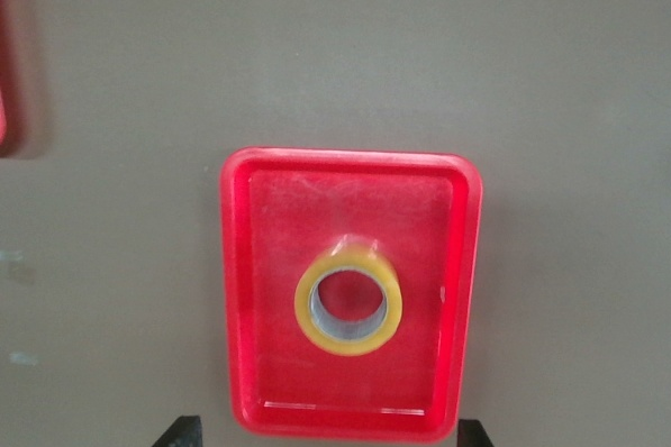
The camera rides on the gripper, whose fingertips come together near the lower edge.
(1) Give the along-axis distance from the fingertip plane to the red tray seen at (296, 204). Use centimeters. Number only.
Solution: 32
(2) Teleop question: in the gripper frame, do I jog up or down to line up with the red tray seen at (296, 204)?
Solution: up
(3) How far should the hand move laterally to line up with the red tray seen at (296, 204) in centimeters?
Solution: left by 6
